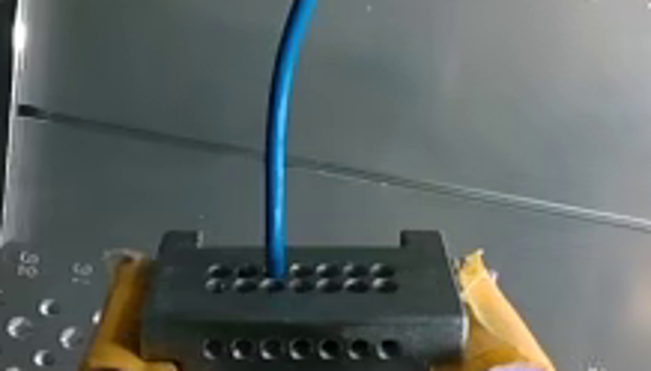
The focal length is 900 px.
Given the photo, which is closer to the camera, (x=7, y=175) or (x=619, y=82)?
(x=619, y=82)

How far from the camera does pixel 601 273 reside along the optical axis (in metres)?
0.298

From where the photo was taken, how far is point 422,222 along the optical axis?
0.299m

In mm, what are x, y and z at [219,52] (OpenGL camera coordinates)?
(-35, 43, -291)

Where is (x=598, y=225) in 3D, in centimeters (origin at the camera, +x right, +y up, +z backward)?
(8.7, -1.3, -29.4)

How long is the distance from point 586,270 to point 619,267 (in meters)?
0.010

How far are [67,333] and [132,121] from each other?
0.084 meters

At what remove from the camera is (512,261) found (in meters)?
0.300

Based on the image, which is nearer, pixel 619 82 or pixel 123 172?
pixel 619 82

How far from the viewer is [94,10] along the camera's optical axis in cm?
29.2

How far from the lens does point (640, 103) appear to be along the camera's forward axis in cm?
28.3

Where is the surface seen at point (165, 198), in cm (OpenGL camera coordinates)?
(-5.5, -0.5, -30.6)

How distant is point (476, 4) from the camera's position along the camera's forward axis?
28.0 centimetres

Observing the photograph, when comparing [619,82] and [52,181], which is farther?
[52,181]

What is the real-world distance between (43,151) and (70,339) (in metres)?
0.071

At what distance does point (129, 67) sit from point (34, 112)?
3.8cm

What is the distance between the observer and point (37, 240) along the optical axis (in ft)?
1.032

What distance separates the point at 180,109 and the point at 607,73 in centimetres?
13.6

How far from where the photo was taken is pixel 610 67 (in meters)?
0.281

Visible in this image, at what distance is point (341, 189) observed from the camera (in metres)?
0.299

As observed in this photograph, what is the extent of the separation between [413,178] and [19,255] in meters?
0.142
